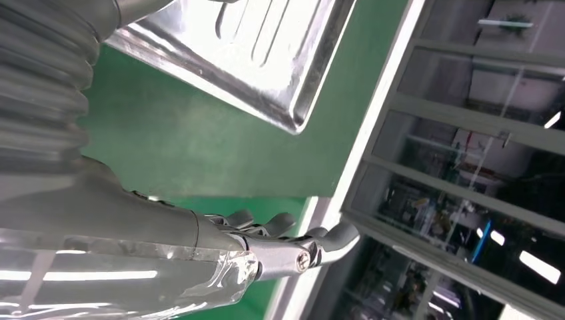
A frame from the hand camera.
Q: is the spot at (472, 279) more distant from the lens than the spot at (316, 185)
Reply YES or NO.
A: YES
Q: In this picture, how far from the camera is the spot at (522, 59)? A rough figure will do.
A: roughly 203 cm
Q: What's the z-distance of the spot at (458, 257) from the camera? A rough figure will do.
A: roughly 215 cm
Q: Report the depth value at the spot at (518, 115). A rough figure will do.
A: roughly 208 cm
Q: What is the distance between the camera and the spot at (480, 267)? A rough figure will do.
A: roughly 207 cm
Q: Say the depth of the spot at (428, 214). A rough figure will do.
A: roughly 236 cm
